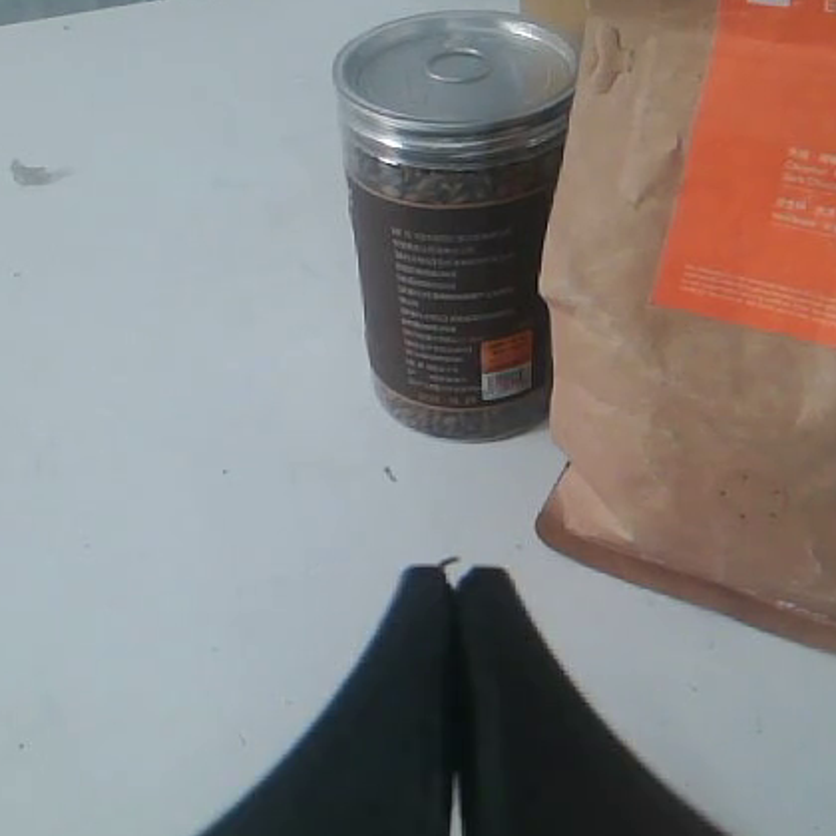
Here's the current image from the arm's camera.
whats the distance gripper tips -> the can near (456, 221)
Give it in cm. Reply in plain English.
The separation between the fingertips and the can near (456, 221) measures 16.8 cm.
